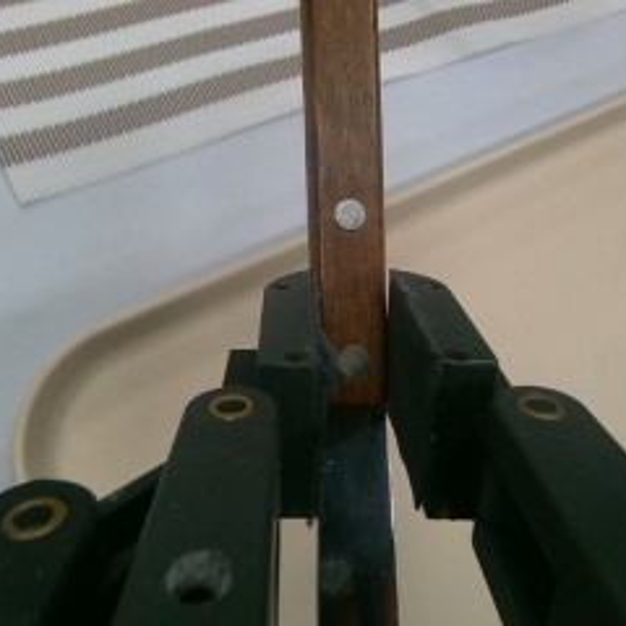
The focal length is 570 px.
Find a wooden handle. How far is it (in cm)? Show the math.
Location: (350, 196)
Edges: (309, 204), (382, 202)
Size in pixels = √((382 − 309)² + (204 − 202)²) = 73 px
Physical size ≈ 1.3 cm
Distance = focal length × physical size / size in pixels = 570 × 1.3 / 73 = 10.2 cm
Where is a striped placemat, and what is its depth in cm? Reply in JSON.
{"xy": [108, 82], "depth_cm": 20.2}
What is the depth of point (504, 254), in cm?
20.4
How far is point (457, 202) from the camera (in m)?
0.208
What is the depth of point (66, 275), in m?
0.173
